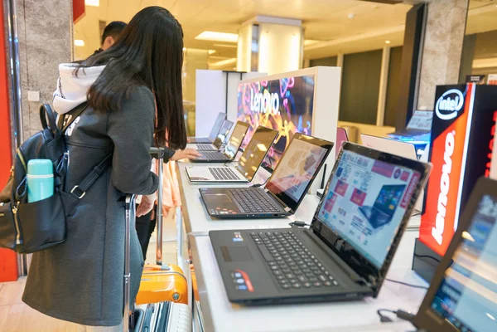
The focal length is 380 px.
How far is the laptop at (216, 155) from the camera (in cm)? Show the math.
Endpoints: (194, 162), (247, 122)
Physical span ≈ 41.5 cm
Apparent span = √((247 - 194)² + (162 - 122)²) = 66 px
Distance from the camera = focal length × physical span / apparent span = 380 × 41.5 / 66 = 238.9 cm
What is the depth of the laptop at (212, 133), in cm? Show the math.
Endpoints: (189, 143), (225, 113)
Physical span ≈ 40.3 cm
Apparent span = √((225 - 189)² + (143 - 113)²) = 47 px
Distance from the camera = focal length × physical span / apparent span = 380 × 40.3 / 47 = 325.8 cm
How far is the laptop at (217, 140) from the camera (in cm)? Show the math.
Endpoints: (192, 148), (232, 121)
Physical span ≈ 36.4 cm
Apparent span = √((232 - 192)² + (148 - 121)²) = 48 px
Distance from the camera = focal length × physical span / apparent span = 380 × 36.4 / 48 = 288.2 cm
